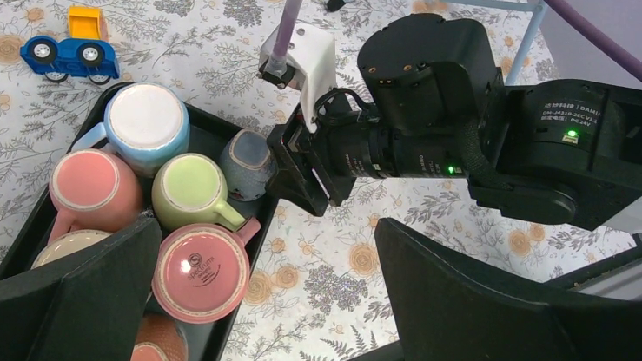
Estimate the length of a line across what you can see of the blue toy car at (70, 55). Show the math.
Real size ~ 4.4 cm
Edge pixels: (69, 75), (71, 38)
Size in the image = sqrt((71 - 69)**2 + (75 - 38)**2) = 37 px
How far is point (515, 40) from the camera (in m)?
0.666
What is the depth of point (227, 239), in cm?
33.5
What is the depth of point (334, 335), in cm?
45.5
